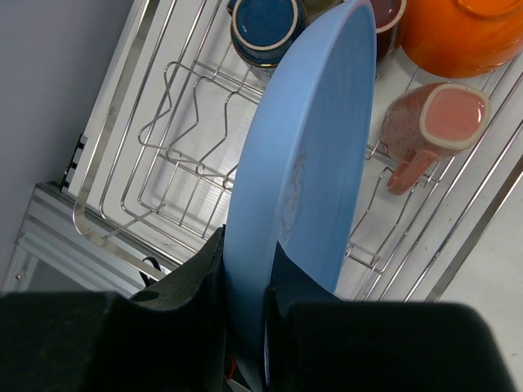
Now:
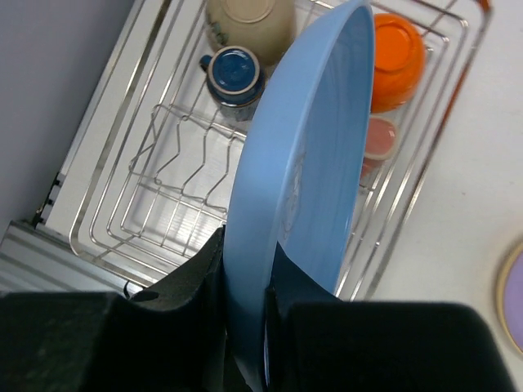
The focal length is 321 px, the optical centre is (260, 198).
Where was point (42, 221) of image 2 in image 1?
[67, 185]
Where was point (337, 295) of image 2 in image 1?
[377, 300]
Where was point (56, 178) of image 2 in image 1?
[80, 140]
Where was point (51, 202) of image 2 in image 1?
[74, 166]
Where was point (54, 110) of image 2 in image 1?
[70, 65]
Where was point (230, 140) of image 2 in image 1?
hidden
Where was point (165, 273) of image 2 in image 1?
[184, 253]
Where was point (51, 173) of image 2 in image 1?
[75, 134]
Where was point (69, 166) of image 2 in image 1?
[90, 128]
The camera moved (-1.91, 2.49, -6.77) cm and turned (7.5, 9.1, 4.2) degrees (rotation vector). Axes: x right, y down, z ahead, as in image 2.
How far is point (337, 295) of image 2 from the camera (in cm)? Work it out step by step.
Same point in image 1: (377, 300)
Lens distortion: small
Corrected for the turn = (377, 300) rotated by (-7.5, -9.1, -4.2) degrees = (335, 335)
Shift in y = 335 - 295 = 40 px
Pixels from centre = 335 - 198 = 137 px
Depth = (focal length * move down - pixels from centre * move ahead) / shift = (321 * 2.49 - 137 * (-6.77)) / 40 = (799.29 - (-927.49)) / 40 = 1726.78 / 40 = 43.2 cm
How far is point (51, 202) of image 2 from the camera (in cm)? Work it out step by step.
Same point in image 1: (74, 166)
Lens distortion: small
Corrected for the turn = (74, 166) rotated by (-7.5, -9.1, -4.2) degrees = (-2, 224)
Shift in x = -2 - 51 = -53 px
Pixels from centre = -2 - 260 = -262 px
Depth = (focal length * move right - pixels from centre * move ahead) / shift = (321 * (-1.91) - (-262) * (-6.77)) / (-53) = (-613.11 - 1773.74) / (-53) = -2386.85 / (-53) = 45.0 cm
